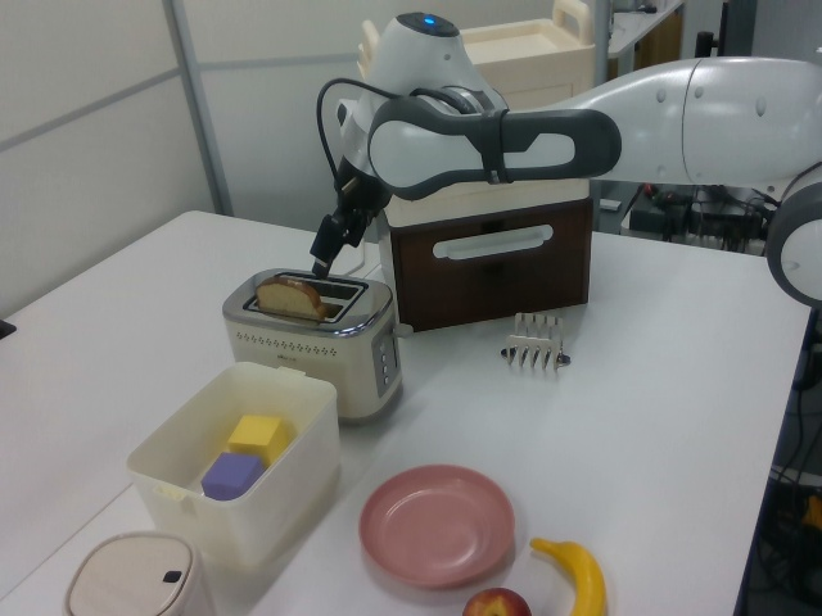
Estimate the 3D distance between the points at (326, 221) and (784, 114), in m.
0.515
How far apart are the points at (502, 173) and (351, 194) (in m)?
0.268
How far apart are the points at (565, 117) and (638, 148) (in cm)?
6.9
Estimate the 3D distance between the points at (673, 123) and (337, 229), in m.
0.422
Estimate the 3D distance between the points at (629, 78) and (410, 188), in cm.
22.8
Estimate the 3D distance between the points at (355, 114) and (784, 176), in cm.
46.0
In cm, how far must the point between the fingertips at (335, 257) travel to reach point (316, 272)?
5.6
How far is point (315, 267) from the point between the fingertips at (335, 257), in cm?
5.8
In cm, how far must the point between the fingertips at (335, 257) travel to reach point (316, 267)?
5.8
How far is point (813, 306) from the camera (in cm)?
62.3
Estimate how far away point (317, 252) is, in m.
0.971
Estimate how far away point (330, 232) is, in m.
0.949
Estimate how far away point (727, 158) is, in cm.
65.4
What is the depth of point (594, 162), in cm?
68.9
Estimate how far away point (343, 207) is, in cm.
96.1
